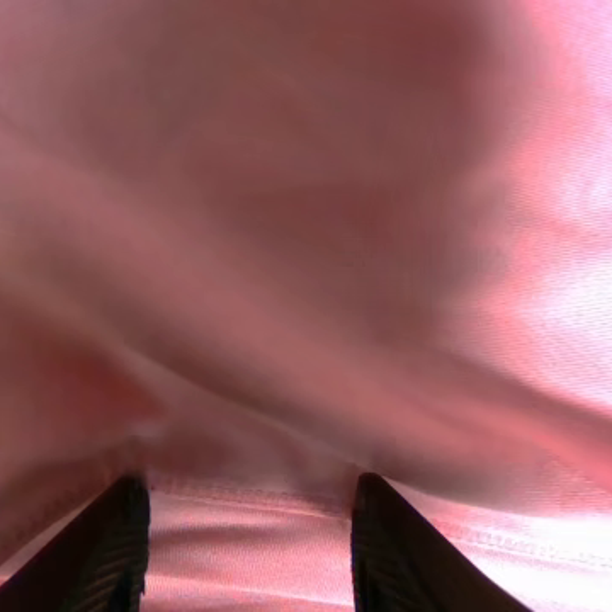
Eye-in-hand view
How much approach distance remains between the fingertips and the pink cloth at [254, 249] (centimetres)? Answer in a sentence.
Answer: Counting only the direction the gripper points, the pink cloth is ahead of the jaw tips by 1.0 centimeters.
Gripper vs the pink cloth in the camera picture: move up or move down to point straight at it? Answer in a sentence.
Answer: In the camera picture, the vertical way to aim at the pink cloth is up.
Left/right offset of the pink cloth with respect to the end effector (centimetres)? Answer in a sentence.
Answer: Lining my fingers up with the pink cloth takes a sideways move of 0.3 centimeters to the right.
